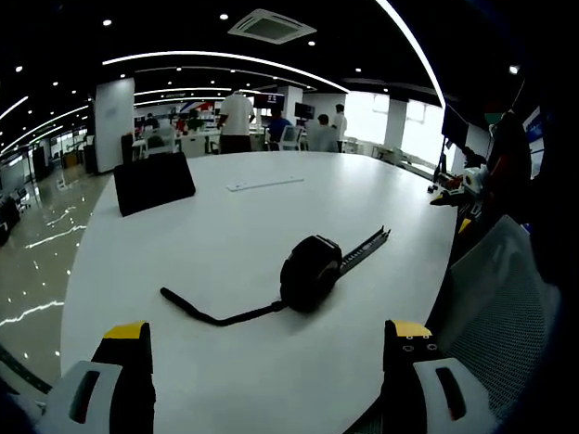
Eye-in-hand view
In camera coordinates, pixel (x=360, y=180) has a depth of 85.9 cm.
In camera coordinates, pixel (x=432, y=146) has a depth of 389.4 cm.
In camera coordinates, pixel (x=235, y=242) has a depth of 34.9 cm.
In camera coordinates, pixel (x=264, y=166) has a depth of 85.9 cm.
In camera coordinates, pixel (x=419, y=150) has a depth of 423.1 cm.
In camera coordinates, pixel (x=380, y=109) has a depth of 479.8 cm.
